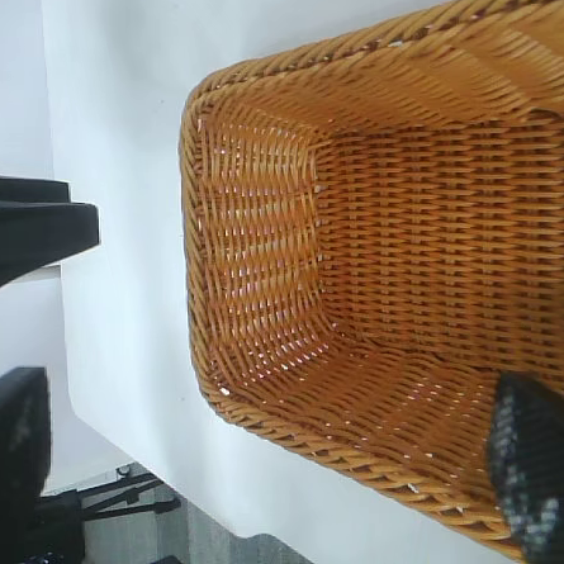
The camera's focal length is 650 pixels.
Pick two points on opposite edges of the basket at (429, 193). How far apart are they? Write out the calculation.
Real span: about 17.7 cm
Edge pixels: (427, 10), (427, 513)
Apparent span = 513 - 10 = 503 px
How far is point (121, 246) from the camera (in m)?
0.626
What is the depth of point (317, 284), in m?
0.396
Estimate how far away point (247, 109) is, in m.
0.347
